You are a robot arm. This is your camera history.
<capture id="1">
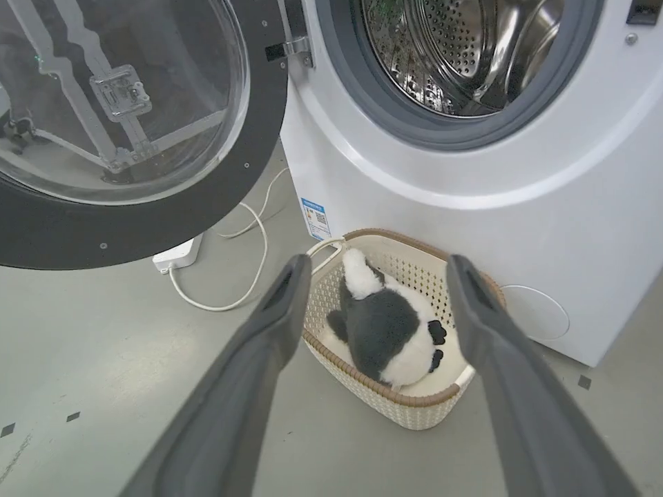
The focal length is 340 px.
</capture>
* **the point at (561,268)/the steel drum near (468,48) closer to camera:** The point at (561,268).
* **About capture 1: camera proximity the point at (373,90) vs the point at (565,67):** The point at (565,67).
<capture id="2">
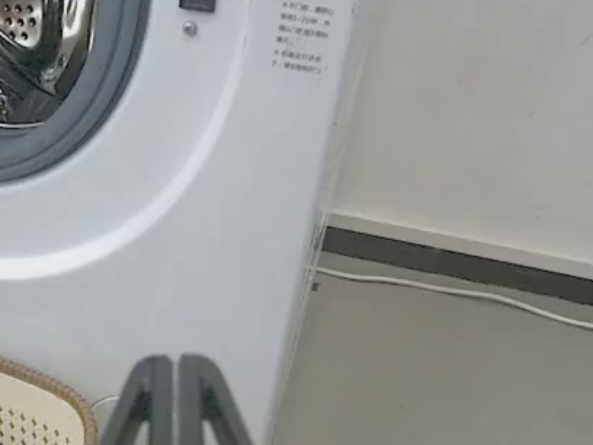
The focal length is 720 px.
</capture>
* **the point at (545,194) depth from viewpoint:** 1044 millimetres.
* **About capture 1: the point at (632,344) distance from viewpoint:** 504 millimetres.
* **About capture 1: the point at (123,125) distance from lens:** 405 millimetres.
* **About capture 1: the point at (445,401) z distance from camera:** 369 millimetres.
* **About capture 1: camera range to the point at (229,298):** 760 millimetres.
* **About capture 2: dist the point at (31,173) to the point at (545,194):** 731 millimetres.
